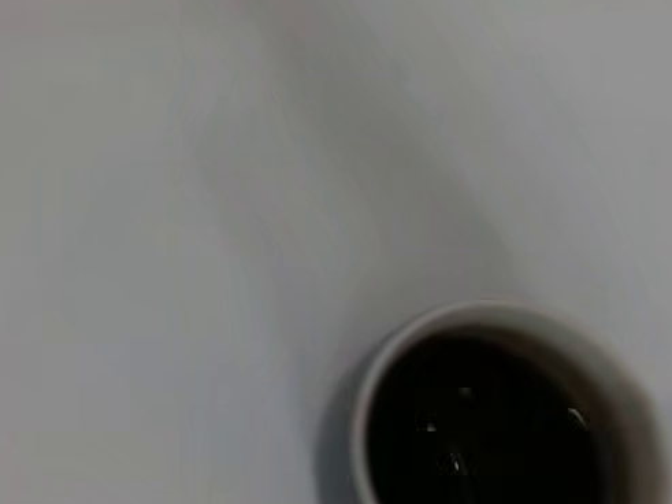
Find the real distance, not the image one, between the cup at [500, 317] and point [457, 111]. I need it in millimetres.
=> 123 mm.
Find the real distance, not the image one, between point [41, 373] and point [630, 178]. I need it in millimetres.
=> 233 mm.
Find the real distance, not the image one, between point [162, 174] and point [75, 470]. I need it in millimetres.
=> 110 mm.
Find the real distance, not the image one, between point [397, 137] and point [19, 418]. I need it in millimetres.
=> 172 mm.
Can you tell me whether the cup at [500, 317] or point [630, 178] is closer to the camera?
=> The cup at [500, 317].
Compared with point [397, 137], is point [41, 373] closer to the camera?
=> Yes.
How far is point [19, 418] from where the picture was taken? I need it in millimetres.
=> 277 mm.
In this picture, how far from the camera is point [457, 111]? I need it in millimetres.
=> 334 mm.
